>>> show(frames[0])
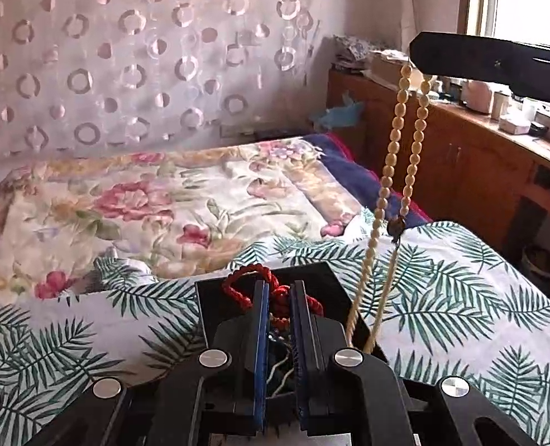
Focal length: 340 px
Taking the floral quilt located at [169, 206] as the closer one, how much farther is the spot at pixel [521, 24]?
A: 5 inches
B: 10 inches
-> B
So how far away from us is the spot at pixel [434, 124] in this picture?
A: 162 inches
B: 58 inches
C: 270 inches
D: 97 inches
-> B
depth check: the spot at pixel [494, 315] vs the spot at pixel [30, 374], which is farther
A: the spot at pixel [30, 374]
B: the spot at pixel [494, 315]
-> B
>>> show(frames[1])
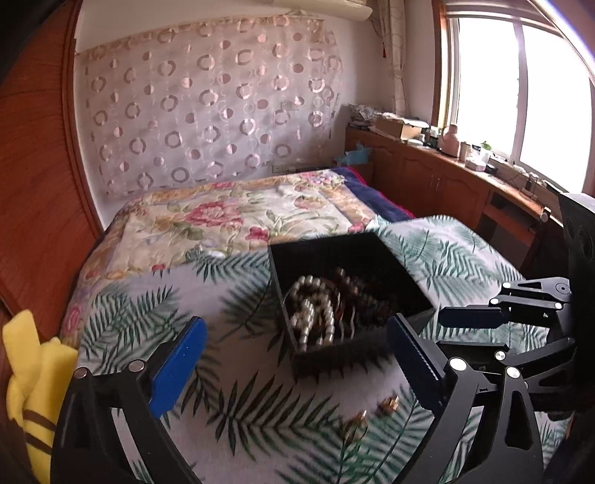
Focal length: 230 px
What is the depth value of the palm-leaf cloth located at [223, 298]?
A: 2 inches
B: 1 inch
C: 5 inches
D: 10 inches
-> D
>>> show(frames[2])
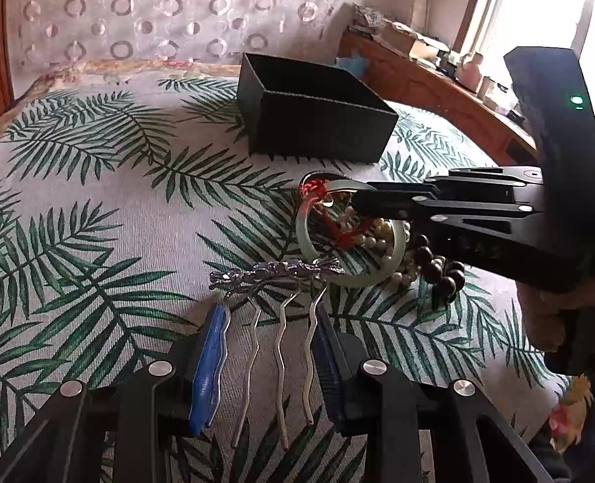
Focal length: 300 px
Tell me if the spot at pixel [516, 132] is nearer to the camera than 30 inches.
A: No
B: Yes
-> A
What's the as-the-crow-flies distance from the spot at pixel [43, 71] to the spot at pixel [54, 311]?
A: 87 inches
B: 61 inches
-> A
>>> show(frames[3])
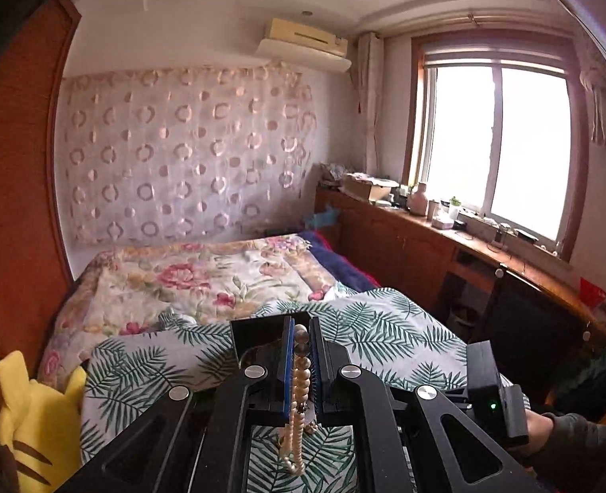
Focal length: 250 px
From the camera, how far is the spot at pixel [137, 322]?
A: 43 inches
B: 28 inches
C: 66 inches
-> B
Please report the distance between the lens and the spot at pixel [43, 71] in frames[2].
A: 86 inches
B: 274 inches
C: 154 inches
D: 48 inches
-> D
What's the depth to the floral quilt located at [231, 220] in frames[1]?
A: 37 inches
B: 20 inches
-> A
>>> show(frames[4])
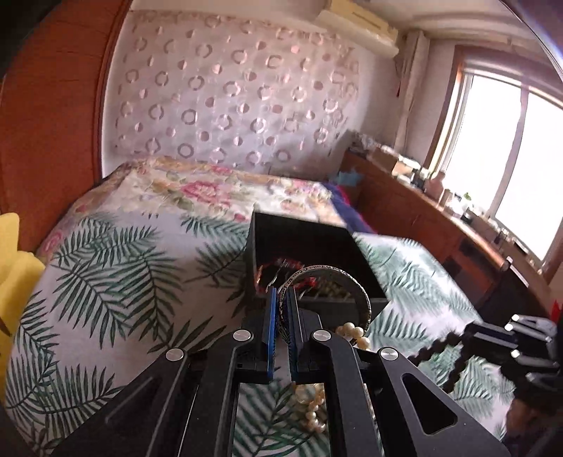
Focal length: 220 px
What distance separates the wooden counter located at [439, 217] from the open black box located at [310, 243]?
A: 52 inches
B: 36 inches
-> A
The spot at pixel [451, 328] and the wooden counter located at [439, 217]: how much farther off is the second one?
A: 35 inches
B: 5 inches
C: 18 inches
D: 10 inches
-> A
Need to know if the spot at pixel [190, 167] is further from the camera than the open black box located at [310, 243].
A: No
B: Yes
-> B
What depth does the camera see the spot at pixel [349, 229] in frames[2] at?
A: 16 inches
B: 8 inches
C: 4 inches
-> B
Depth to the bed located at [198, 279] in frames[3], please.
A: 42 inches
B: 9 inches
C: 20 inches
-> A
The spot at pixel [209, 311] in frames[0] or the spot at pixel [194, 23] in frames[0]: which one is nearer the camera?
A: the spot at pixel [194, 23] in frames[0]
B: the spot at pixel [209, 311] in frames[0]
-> B
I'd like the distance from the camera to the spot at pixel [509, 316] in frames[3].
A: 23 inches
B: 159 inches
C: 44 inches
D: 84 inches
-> A
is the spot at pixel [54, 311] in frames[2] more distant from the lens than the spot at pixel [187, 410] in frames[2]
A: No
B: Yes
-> B
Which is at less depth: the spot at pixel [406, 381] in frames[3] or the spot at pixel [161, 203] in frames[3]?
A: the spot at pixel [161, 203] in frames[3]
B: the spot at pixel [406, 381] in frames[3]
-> B
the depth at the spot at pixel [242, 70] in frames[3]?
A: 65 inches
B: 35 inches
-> A
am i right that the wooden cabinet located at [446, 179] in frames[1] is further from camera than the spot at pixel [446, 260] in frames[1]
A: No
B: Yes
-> B
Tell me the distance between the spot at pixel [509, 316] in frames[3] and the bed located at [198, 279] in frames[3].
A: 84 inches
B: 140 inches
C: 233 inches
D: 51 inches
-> D
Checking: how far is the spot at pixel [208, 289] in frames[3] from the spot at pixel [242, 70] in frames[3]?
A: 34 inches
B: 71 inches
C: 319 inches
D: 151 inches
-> B
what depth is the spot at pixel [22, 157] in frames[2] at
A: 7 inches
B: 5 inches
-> A
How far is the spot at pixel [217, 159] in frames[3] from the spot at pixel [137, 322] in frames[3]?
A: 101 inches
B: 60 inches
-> B
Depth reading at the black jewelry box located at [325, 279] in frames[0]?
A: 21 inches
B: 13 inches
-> B
